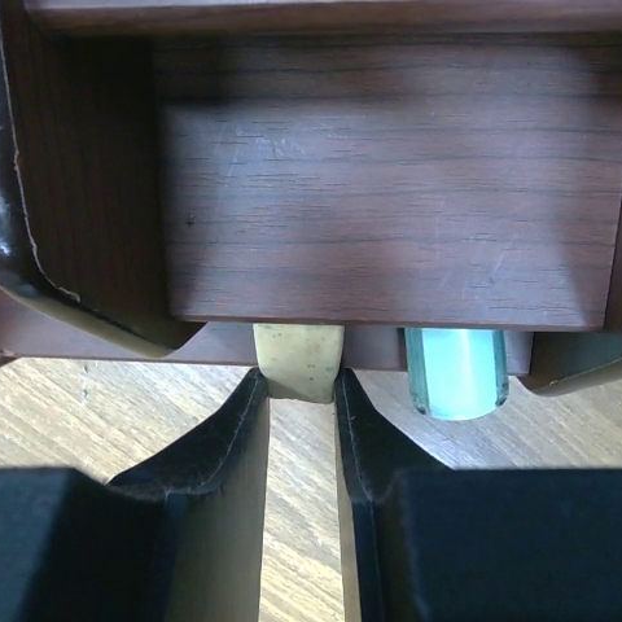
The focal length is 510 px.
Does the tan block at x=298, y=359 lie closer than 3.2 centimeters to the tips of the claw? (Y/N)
Y
